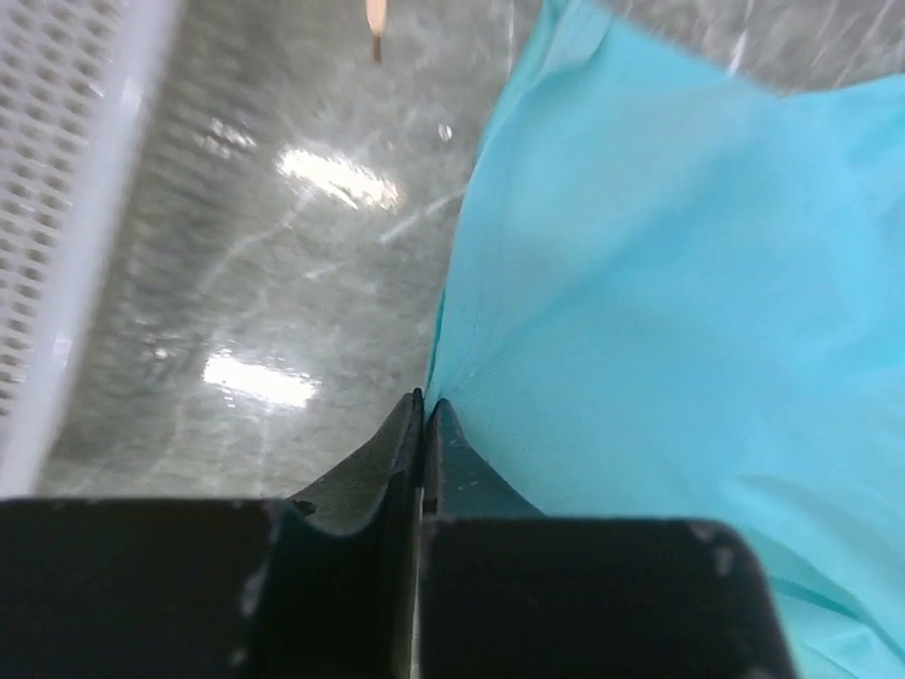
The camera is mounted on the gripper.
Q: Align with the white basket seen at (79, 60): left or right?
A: left
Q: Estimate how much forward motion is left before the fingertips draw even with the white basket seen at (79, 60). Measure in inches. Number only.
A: 7.4
